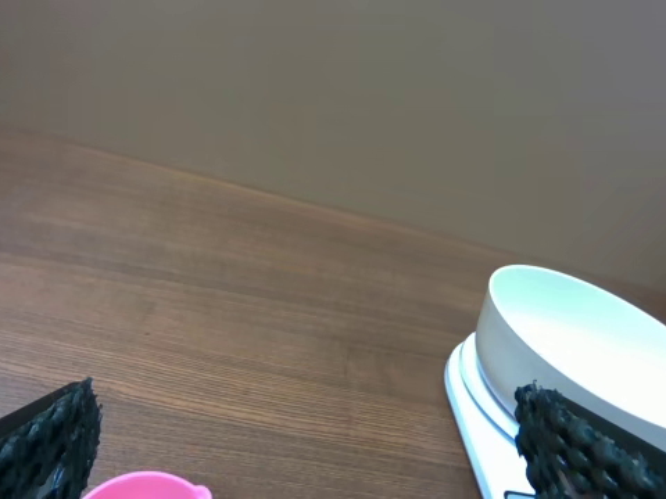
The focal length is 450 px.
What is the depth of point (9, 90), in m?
0.555
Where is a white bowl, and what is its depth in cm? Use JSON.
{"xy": [564, 337], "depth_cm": 38.7}
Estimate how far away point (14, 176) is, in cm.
47.3
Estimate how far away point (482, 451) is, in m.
0.296
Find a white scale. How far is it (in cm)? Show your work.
Position in the image: (487, 423)
Opposite edges: (459, 429), (507, 413)
Size in the image = √((507 − 459)² + (429 − 413)²) = 51 px
True size ≈ 3.6 cm
Distance = focal length × true size / size in the image = 450 × 3.6 / 51 = 31.8 cm
